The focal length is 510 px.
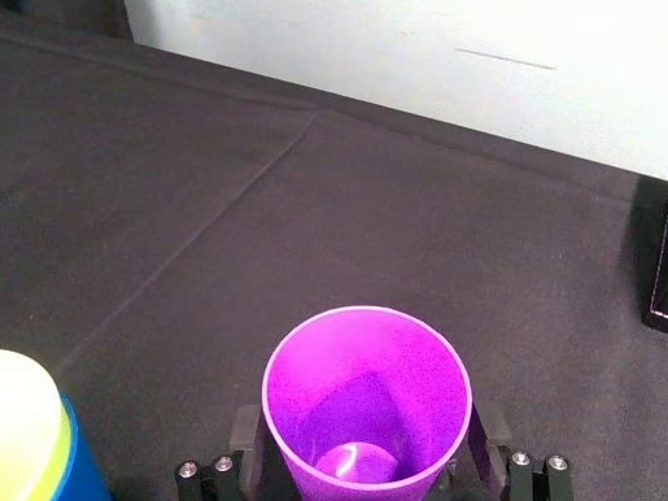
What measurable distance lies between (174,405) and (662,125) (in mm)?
606

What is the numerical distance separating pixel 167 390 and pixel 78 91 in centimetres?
34.1

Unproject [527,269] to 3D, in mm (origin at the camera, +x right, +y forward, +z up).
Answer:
(116, 305, -11)

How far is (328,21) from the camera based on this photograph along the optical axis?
2.343 ft

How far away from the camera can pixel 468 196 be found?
1.164 ft

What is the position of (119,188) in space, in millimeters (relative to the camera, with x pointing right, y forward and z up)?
(-152, 361, 44)

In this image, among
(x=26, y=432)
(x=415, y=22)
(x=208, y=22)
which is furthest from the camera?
(x=208, y=22)

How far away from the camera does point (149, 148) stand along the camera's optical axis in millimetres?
399

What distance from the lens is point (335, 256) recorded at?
12.31 inches

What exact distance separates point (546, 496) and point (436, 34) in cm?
61.6

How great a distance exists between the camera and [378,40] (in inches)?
27.39

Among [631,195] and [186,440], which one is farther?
[631,195]

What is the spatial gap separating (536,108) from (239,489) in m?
0.624

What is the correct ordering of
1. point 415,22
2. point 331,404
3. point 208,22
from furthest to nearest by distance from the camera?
point 208,22, point 415,22, point 331,404

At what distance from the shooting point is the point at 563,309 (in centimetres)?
28.3

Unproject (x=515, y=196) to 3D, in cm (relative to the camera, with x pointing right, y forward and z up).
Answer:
(12.6, 35.4, 3.7)

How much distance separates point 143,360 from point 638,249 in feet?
0.980

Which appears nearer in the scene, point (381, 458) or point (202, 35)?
point (381, 458)

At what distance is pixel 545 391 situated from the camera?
9.70 inches

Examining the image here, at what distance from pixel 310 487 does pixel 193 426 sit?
3.91 inches

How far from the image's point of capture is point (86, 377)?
0.827ft

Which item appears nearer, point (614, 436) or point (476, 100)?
point (614, 436)

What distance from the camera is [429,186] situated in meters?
0.363
